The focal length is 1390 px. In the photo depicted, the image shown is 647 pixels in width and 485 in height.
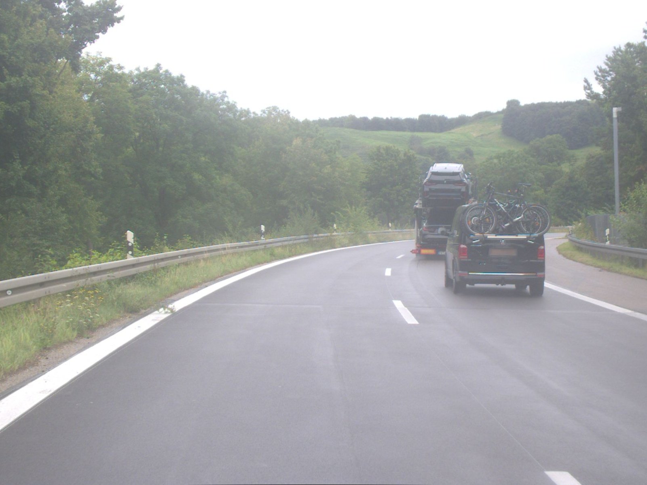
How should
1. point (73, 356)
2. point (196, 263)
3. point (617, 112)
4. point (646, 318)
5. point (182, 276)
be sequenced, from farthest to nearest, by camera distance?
1. point (617, 112)
2. point (196, 263)
3. point (182, 276)
4. point (646, 318)
5. point (73, 356)

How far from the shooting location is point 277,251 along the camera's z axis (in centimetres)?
5118

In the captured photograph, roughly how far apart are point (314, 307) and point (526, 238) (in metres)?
5.01

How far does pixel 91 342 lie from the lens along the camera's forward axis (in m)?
16.9

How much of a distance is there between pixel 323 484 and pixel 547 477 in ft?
4.65

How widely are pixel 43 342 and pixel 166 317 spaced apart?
6137mm

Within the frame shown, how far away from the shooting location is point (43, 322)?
56.2ft

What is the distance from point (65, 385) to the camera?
1260 centimetres

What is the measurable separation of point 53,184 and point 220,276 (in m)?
5.07

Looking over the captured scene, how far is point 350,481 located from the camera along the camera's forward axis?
26.8 feet

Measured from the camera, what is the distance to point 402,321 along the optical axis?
21.4 meters

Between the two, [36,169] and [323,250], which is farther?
[323,250]

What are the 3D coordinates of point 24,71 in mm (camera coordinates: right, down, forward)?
(-6271, -3568, 28959)

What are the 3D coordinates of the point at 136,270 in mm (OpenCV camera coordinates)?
(-3411, 514, 25294)

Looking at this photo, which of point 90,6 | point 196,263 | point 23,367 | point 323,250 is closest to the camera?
point 23,367

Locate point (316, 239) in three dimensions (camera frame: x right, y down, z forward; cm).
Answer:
(-33, -12, 6463)

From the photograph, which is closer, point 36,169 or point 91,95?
point 36,169

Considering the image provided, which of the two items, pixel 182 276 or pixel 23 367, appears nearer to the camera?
pixel 23 367

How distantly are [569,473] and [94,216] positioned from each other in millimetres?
56734

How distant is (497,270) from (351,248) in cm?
4343

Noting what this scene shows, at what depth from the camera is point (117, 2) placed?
155 ft

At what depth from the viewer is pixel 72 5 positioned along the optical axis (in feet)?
155

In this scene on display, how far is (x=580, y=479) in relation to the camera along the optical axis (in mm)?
8505
